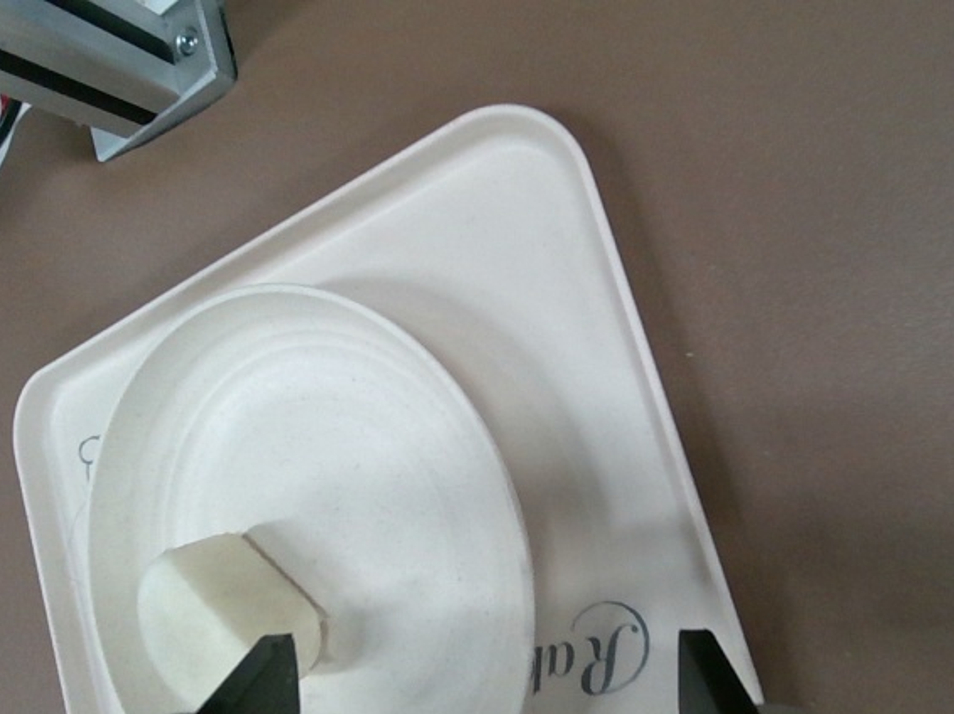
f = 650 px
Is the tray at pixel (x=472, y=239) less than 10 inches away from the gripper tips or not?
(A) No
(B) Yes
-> (B)
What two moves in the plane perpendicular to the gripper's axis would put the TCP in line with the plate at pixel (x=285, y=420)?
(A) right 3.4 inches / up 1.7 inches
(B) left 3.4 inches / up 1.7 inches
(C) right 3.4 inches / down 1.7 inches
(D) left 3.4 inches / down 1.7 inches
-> (B)
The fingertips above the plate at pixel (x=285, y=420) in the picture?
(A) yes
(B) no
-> (B)
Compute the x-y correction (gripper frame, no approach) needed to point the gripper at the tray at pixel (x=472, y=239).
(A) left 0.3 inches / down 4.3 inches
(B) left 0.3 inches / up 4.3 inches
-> (B)
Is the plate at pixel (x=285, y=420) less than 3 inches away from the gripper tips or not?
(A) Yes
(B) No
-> (B)
